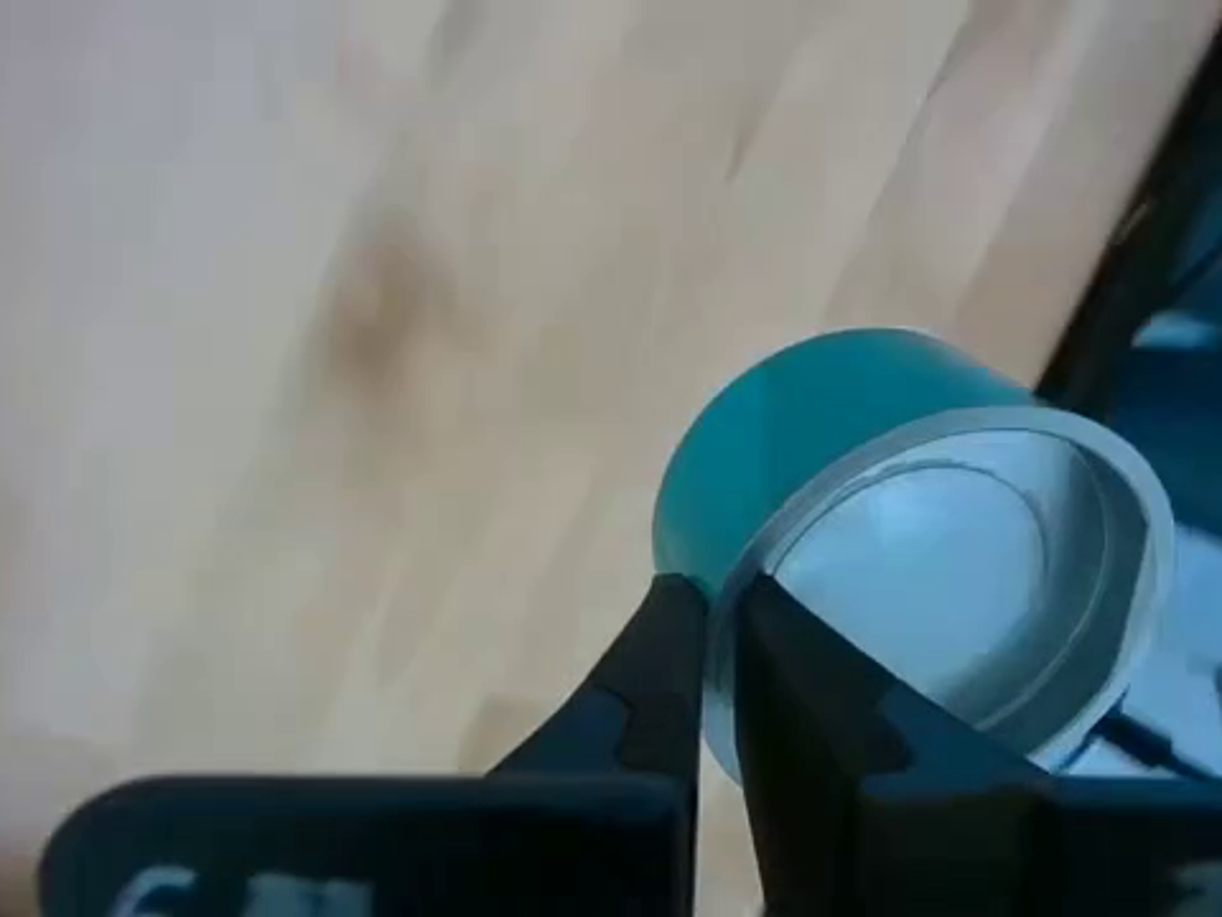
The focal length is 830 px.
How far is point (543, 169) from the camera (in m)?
0.235
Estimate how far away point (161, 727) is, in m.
0.239
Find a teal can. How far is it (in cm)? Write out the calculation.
Pixel: (945, 510)
Edges: (656, 560), (1170, 536)
Apparent size = √((1170 - 656)² + (560 - 536)²) = 515 px
Real size ≈ 7.3 cm
Depth = focal length × real size / apparent size = 830 × 7.3 / 515 = 11.8 cm
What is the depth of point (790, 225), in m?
0.260
